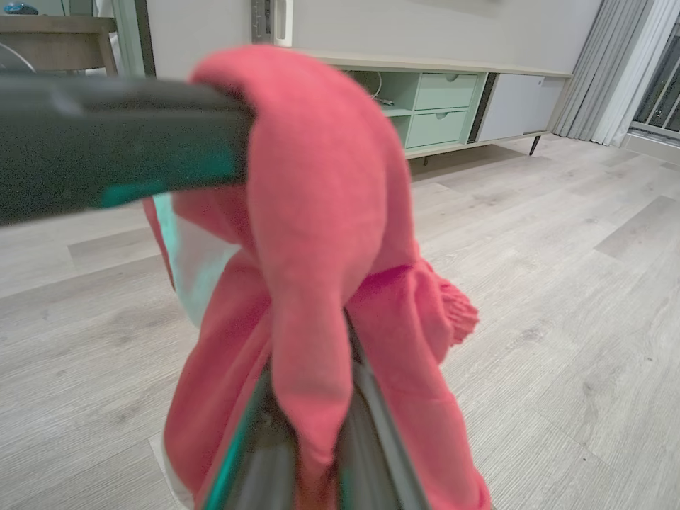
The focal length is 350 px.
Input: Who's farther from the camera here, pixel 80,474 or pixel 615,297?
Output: The farther one is pixel 615,297.
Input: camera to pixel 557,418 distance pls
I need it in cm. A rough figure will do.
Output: I'd estimate 73 centimetres.
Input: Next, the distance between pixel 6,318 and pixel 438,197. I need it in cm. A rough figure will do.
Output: Roughly 160 centimetres.
